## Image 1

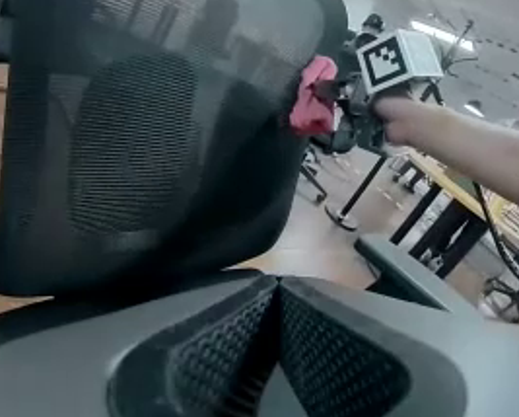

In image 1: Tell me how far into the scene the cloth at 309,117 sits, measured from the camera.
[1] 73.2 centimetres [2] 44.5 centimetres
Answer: [2]
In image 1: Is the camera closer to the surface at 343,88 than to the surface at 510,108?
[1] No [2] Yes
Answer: [2]
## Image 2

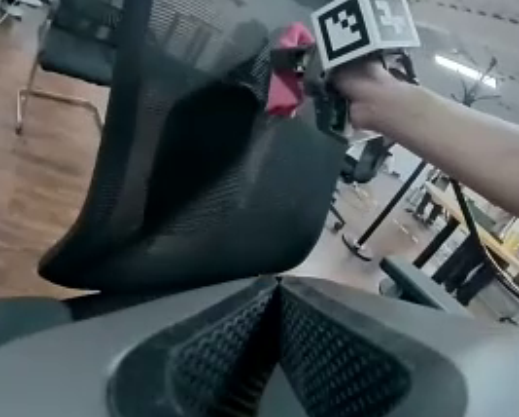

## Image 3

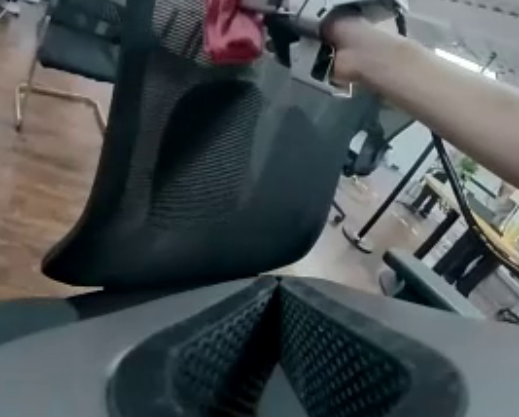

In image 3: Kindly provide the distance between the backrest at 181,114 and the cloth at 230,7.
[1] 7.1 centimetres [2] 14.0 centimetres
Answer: [2]
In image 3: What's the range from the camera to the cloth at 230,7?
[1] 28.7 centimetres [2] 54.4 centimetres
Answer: [1]
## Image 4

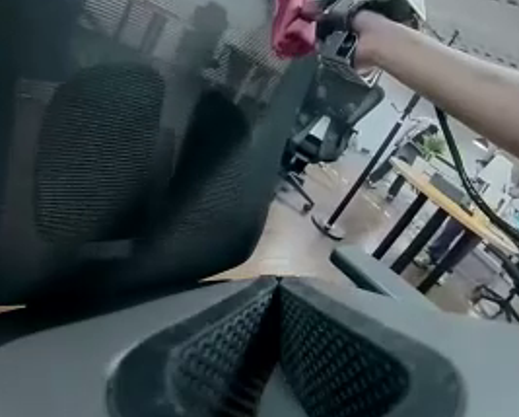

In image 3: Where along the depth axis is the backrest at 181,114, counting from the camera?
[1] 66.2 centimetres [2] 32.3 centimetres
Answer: [2]
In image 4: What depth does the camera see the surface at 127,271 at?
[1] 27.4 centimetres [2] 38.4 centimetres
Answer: [2]
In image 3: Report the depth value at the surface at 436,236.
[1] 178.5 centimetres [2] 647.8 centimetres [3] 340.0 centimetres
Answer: [1]
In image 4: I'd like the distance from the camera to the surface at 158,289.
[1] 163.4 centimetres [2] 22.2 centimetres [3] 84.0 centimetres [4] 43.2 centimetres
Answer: [4]
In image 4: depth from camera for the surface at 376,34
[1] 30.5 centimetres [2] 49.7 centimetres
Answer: [1]
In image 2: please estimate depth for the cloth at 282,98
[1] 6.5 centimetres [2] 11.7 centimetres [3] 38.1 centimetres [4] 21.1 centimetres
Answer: [3]
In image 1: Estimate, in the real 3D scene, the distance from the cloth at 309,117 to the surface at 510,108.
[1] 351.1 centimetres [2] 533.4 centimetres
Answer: [2]
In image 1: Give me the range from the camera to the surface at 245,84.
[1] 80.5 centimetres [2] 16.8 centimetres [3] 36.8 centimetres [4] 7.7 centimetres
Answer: [3]
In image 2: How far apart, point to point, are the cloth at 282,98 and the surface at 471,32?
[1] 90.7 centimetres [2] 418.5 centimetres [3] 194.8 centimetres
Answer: [2]
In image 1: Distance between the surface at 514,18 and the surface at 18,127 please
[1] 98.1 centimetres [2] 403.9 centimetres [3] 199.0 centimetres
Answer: [2]
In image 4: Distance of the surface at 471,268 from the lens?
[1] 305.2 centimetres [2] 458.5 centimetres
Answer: [1]
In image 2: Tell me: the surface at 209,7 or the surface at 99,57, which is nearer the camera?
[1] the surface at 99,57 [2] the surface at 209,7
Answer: [2]
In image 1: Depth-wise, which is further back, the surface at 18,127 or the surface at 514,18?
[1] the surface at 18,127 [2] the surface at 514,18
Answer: [2]
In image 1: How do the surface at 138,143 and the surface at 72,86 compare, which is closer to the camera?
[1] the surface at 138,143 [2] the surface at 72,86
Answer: [2]
